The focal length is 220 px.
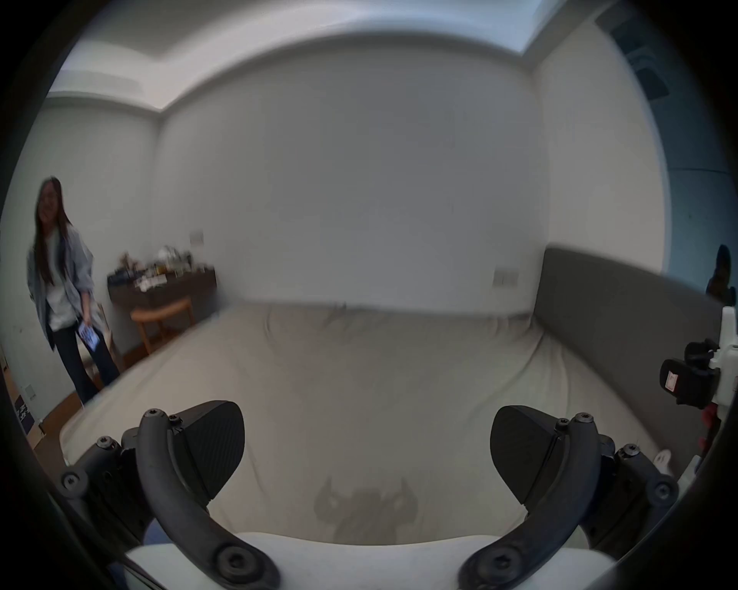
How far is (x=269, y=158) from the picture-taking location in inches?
43.47

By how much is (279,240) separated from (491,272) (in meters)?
1.30

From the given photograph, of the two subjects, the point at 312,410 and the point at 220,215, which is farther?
the point at 220,215

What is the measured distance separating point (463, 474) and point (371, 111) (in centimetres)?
160.3

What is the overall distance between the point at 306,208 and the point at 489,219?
1.06 meters

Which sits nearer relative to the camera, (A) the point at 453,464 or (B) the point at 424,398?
(A) the point at 453,464

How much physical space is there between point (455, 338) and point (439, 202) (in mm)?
724

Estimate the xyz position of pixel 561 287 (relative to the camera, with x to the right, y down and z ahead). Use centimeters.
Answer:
(103.7, -4.4, 88.4)

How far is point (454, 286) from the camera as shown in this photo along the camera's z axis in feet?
4.03

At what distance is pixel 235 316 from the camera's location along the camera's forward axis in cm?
114.6

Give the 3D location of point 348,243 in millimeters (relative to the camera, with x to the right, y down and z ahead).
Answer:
(-121, -302, 1222)

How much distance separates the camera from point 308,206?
3.867 ft

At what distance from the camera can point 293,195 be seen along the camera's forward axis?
1.17 m

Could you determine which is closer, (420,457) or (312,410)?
(420,457)

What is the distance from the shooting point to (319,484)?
13.40 inches

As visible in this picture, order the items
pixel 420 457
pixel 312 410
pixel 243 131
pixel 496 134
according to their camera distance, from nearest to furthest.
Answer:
pixel 420 457, pixel 312 410, pixel 496 134, pixel 243 131

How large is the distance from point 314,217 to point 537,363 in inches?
53.38

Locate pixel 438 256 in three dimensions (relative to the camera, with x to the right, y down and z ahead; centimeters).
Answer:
(39.3, -22.7, 118.6)

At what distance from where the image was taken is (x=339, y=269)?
4.182 ft

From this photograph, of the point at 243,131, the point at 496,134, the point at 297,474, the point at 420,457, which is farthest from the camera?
the point at 243,131

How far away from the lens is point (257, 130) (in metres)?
1.04

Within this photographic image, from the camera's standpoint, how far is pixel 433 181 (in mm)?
1063

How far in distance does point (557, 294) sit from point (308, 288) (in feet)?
4.84
